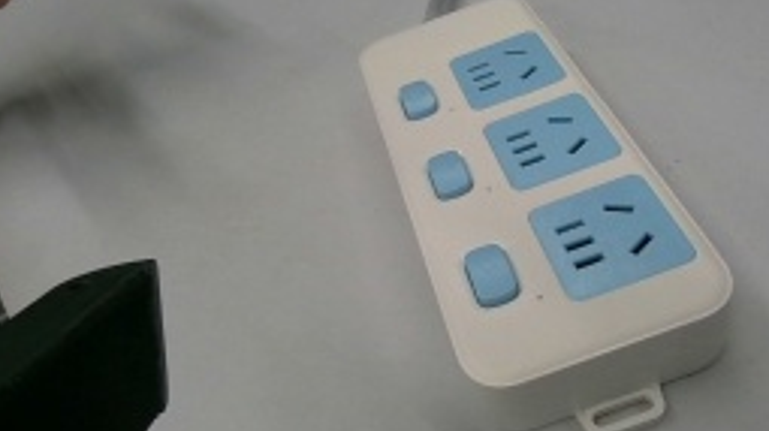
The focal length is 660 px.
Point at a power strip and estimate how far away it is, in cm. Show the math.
Pixel: (547, 200)
Opposite edges: (427, 263), (662, 178)
Size in pixels = √((662 − 427)² + (263 − 178)²) = 250 px
Actual size ≈ 7.0 cm
Depth = focal length × actual size / size in pixels = 660 × 7.0 / 250 = 18.5 cm
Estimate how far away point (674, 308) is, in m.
0.157
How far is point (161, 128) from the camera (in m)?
0.328
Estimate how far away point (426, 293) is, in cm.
21.6
